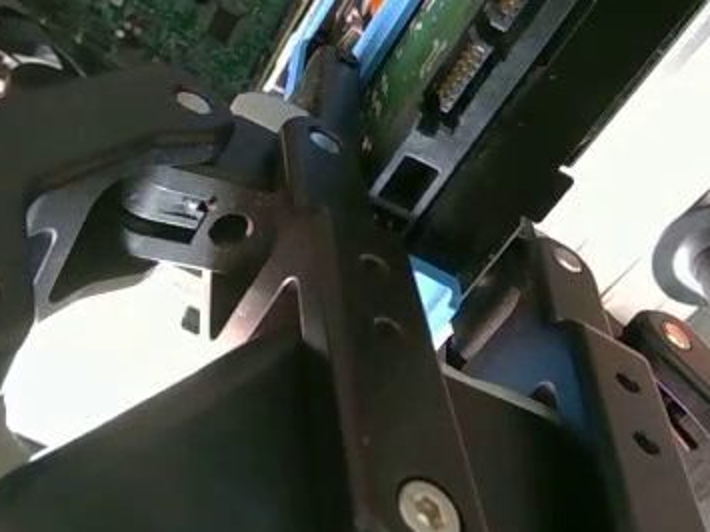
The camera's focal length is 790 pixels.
what is distance of the surface at x=231, y=355 to the camera Answer: 8 cm
The surface at x=513, y=433 from the surface at x=431, y=209, distance? Answer: 5 cm
Tell me how far into the scene the surface at x=441, y=277 sits, measured from the camera. Answer: 13 cm
Estimate the camera's range to the surface at x=615, y=41. Answer: 11 cm
Report the point-to-point distance between the surface at x=615, y=41 and the surface at x=603, y=337. Answer: 4 cm
